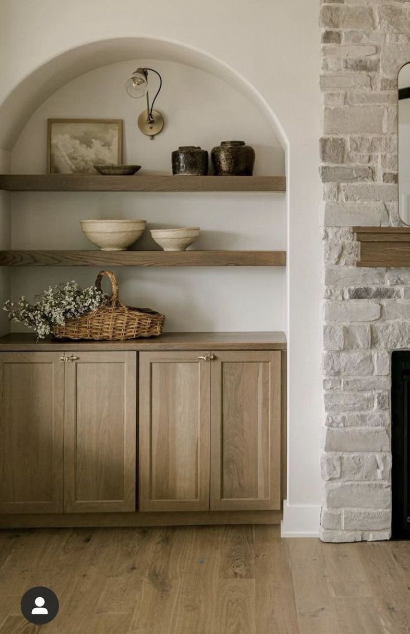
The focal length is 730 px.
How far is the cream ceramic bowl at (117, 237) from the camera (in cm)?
368.8
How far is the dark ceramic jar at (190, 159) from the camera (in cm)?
369.9
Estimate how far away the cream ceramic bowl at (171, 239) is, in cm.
370.3
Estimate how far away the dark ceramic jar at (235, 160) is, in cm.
370.3
